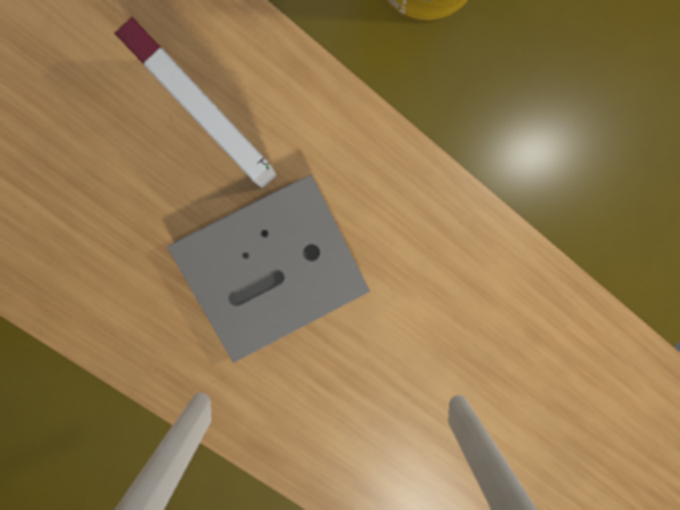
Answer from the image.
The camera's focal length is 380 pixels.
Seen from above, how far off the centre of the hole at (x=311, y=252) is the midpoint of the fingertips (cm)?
3.1

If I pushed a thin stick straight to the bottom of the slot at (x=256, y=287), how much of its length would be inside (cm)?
0.6

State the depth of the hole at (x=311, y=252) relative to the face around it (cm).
0.8

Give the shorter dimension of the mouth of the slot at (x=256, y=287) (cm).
0.9

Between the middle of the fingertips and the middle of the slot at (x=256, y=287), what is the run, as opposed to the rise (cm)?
3.5

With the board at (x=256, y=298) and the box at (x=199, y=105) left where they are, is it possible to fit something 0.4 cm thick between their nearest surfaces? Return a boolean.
True

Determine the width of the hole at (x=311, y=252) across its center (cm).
1.0

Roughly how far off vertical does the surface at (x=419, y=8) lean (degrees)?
0

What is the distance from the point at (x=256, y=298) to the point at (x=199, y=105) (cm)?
10.4

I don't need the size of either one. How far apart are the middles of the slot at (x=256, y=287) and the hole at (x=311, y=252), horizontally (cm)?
3.7

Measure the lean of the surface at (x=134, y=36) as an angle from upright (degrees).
90

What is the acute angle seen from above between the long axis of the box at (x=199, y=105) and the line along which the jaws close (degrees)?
46

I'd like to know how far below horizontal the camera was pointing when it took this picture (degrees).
82

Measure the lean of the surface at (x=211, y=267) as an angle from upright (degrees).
90

